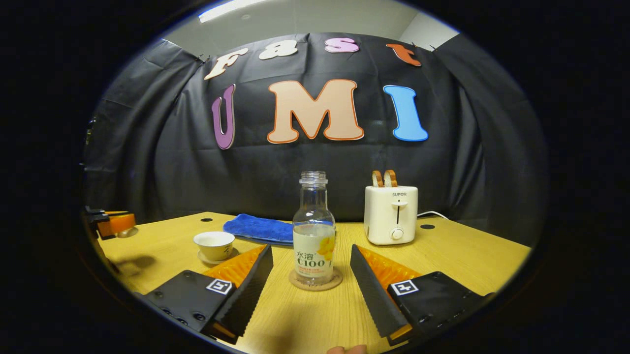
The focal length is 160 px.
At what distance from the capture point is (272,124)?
0.608m

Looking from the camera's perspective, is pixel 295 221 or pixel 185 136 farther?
pixel 185 136

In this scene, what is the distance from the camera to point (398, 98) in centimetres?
54.7

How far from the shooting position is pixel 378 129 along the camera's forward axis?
0.569 m

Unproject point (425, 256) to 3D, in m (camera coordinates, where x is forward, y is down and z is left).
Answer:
(0.265, 0.204, -0.261)

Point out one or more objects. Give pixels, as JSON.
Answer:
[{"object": "table", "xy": [443, 255]}]

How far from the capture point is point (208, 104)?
0.628 meters

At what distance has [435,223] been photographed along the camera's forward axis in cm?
48.5

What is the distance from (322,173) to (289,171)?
16.33 inches

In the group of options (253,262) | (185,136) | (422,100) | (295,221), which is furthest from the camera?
(185,136)

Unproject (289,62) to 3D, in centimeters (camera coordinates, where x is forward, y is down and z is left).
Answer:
(59.5, -70.8, 13.7)

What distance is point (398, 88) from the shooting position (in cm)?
54.4

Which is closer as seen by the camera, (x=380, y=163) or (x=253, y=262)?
(x=253, y=262)

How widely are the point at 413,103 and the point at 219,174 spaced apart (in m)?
0.977

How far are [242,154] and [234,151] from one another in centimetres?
4.8

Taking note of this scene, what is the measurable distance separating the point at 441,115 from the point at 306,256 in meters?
0.827

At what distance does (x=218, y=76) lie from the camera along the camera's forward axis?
617 mm

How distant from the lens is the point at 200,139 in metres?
0.627
